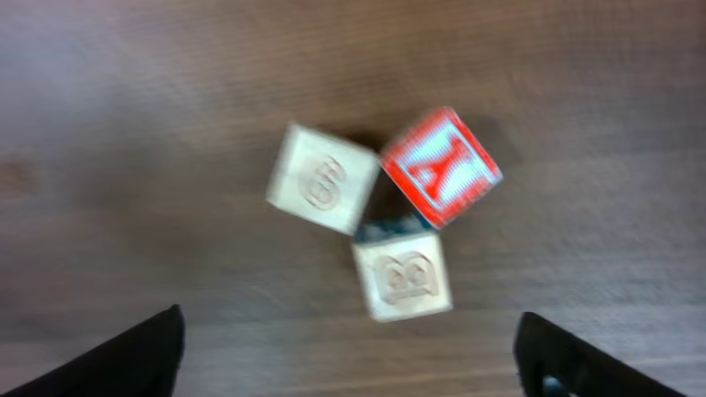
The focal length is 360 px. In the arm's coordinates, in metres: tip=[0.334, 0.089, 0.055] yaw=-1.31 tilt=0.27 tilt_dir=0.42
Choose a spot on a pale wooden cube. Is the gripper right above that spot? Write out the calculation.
Pale wooden cube: pixel (398, 255)
Spot straight below the gripper: (353, 278)
Error right in the picture ≈ 0.016 m
Error up in the picture ≈ 0.009 m
Picture right, in the arm's axes = (cos(yaw), sin(yaw)) = (cos(-1.31), sin(-1.31)) = (0.258, -0.966)
Picture up, in the arm's axes = (-sin(yaw), cos(yaw)) = (0.966, 0.258)
Move = error right · picture right + error up · picture up = 0.016 · (0.258, -0.966) + 0.009 · (0.966, 0.258) = (0.013, -0.013) m
Goal = tip + move = (0.334, 0.089) + (0.013, -0.013) = (0.347, 0.076) m
Length of the move = √(0.013² + (-0.013)²) = 0.018 m
Lined up (within 0.02 m)? 0.018 < 0.02, so yes
